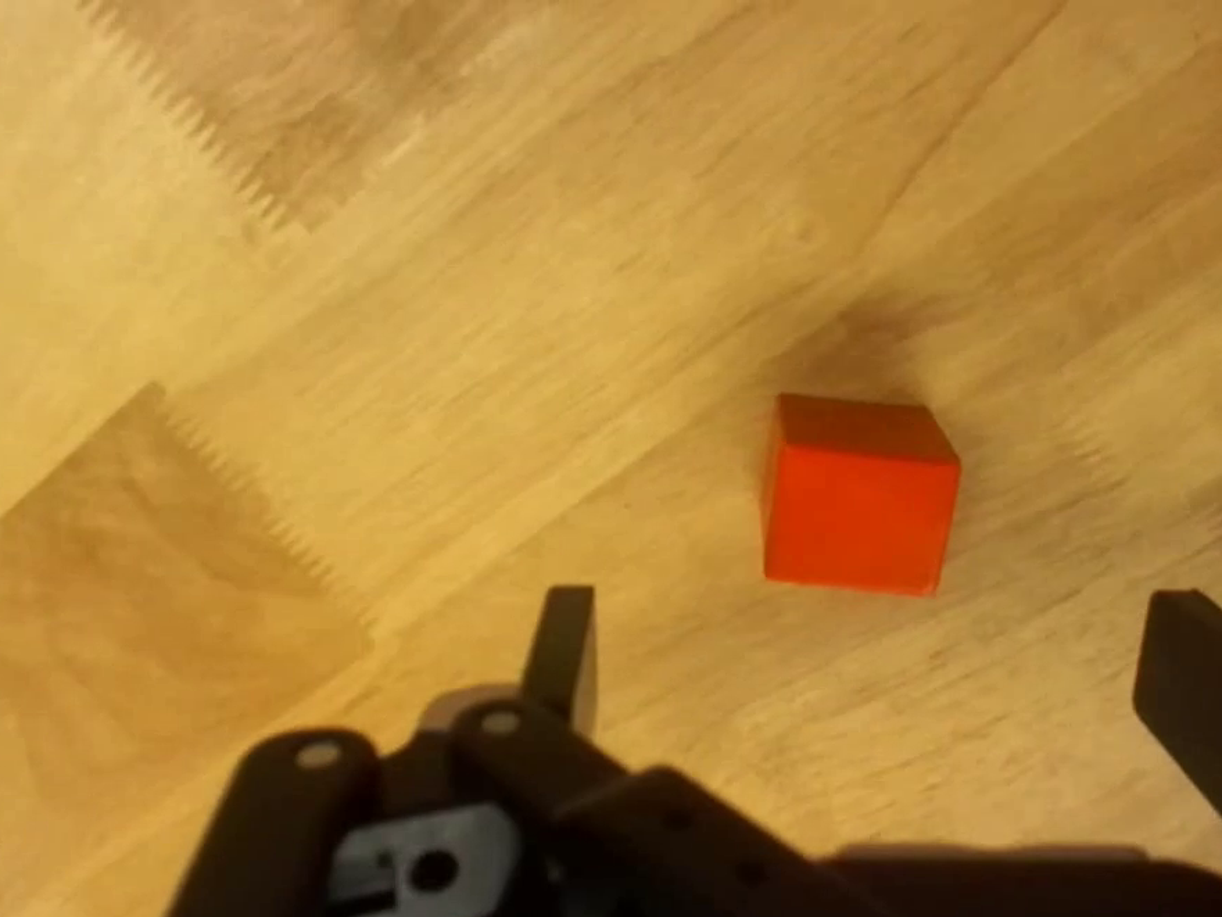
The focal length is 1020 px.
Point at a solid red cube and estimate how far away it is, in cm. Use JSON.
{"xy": [864, 462], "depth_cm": 18.5}
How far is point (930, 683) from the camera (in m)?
0.240
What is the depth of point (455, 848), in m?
0.113
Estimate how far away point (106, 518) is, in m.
0.239
